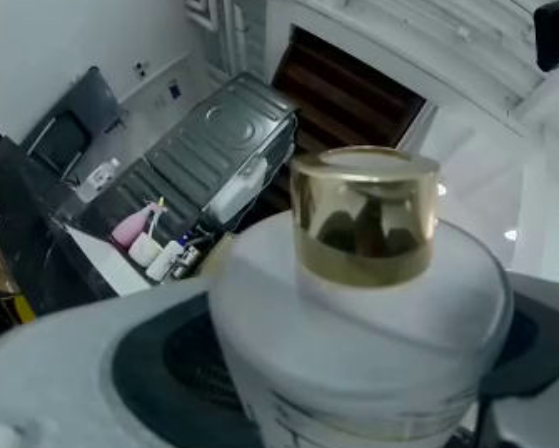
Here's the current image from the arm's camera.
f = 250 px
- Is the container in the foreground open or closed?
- It is closed, with its cap on.
- Give me the range from the camera to pixel 526,149.
- 1.24 m
- Could you work out the distance between pixel 526,149 and the gold cap seen at 364,228?
- 2.18 m
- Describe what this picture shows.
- A whitish container with a shiny gold cap is seen close up in front of a tilted view of a white-walled room, with a dark ridged case and a cluster of small bottles and containers behind it.
- What is the distance between the camera and the gold cap seen at 364,228?
- 0.07 m
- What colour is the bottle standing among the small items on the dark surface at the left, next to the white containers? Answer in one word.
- Pink
- Find the distance between pixel 184,10 and the camera.
- 2.17 m
